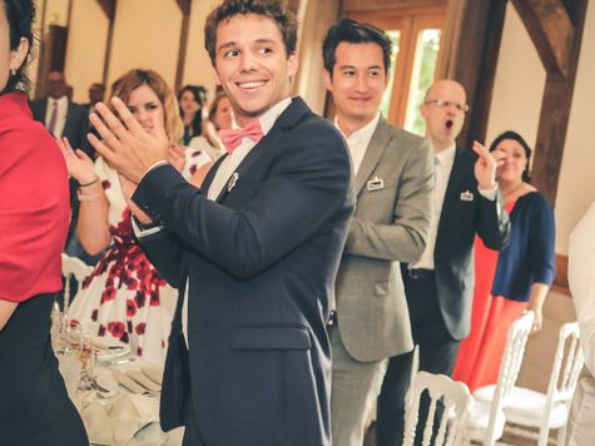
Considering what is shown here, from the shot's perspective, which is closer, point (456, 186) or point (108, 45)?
point (456, 186)

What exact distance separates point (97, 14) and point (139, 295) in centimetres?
1026

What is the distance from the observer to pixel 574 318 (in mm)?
4825

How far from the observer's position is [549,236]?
4388 millimetres

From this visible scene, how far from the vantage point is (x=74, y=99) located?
13.1 meters

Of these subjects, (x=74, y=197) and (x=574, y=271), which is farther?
(x=74, y=197)

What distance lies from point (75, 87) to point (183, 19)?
362cm

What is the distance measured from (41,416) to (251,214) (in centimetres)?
50

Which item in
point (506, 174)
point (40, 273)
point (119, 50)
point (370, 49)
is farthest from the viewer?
point (119, 50)

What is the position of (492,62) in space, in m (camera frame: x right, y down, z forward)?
(1.32, -1.08, 5.80)

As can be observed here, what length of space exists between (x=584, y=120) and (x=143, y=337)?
3299 millimetres

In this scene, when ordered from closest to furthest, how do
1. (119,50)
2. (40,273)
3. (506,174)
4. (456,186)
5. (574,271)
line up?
(40,273) < (574,271) < (456,186) < (506,174) < (119,50)

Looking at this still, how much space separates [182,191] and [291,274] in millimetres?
260

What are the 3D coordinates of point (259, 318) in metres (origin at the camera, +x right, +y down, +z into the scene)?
(-0.07, 0.18, 1.62)

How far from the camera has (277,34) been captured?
6.04 feet

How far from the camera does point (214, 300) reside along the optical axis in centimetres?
165

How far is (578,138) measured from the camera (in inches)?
205

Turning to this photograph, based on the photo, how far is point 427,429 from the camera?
91.1 inches

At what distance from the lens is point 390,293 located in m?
2.92

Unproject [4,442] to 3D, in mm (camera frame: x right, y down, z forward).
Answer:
(-425, 319, 1258)

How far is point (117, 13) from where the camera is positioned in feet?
39.6

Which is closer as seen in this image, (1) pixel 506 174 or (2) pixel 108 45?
(1) pixel 506 174

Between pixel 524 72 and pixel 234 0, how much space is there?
4.14m
